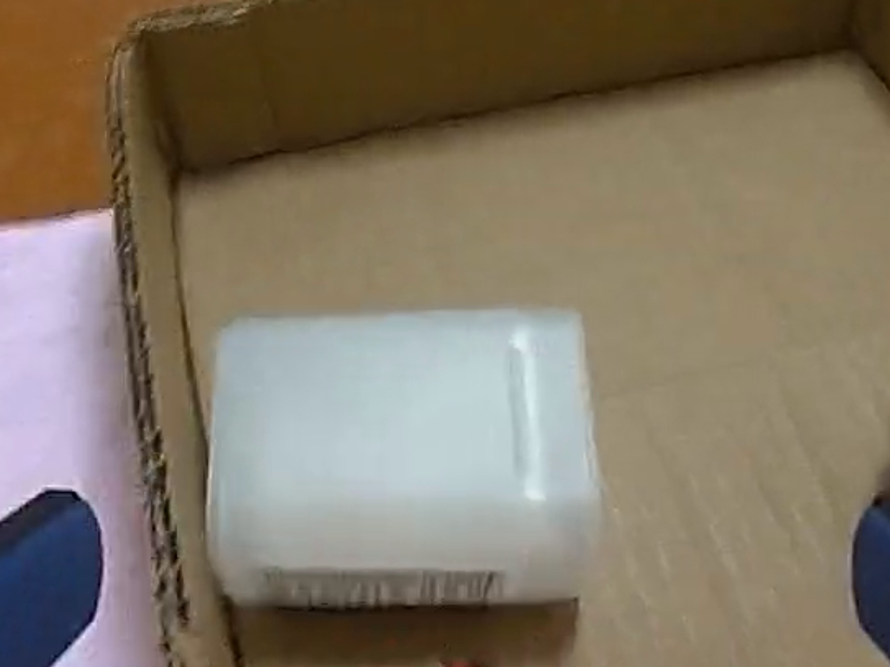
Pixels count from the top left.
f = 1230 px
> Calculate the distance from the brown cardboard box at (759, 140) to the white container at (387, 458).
approximately 7.5 inches
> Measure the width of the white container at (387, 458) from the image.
approximately 3.2 inches
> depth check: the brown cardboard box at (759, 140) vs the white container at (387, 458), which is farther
the brown cardboard box
